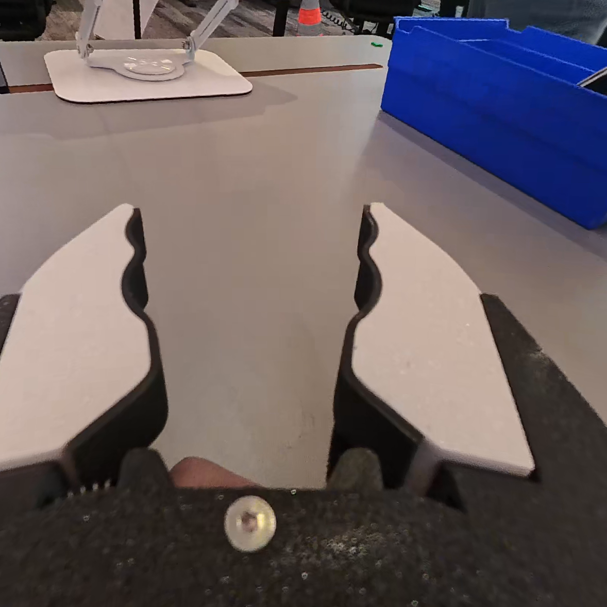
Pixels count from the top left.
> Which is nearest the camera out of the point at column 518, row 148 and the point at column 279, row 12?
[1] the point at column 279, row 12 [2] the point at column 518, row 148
[2] the point at column 518, row 148
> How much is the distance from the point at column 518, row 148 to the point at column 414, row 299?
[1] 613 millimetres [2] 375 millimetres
[2] 375 millimetres
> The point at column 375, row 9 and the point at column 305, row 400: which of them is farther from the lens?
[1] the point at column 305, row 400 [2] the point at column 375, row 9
[2] the point at column 375, row 9
